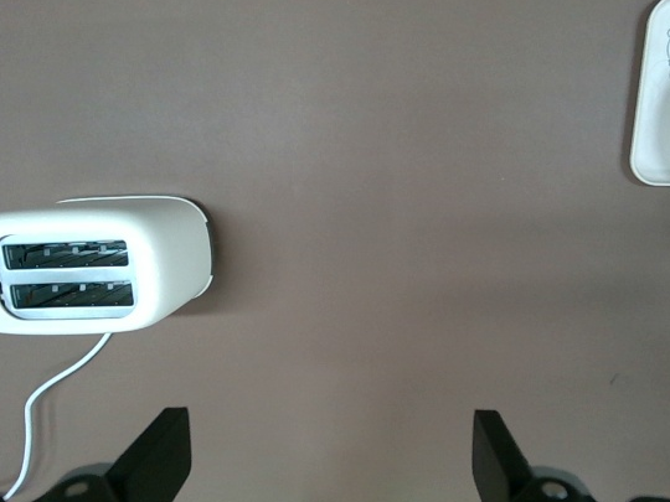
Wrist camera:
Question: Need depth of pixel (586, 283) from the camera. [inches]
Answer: 24 inches

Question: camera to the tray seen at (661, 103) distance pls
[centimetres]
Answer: 56 centimetres

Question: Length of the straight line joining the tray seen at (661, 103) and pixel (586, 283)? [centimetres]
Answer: 24 centimetres

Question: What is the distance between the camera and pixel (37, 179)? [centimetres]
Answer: 65 centimetres

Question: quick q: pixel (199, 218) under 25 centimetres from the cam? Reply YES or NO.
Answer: NO

